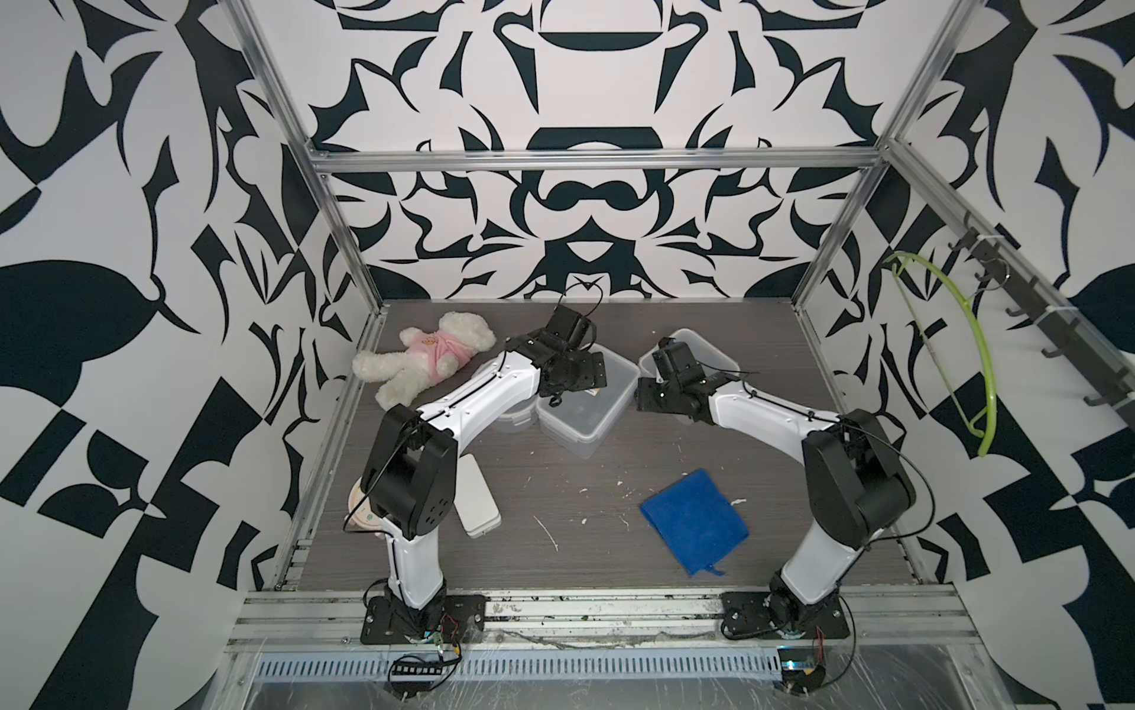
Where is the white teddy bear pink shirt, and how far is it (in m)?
(421, 358), 1.000 m
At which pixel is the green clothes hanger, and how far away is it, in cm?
(975, 429), 70.8 cm
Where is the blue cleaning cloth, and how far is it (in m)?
(697, 520), 0.851 m
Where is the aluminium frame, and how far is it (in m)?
(926, 615), 0.774 m
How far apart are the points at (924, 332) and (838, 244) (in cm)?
35.2
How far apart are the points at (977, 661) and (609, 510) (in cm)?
62.7
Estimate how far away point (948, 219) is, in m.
0.759
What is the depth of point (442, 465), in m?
0.469
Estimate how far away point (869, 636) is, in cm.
73.7
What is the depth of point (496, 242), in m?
1.113
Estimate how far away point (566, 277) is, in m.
1.210
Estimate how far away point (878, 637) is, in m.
0.737
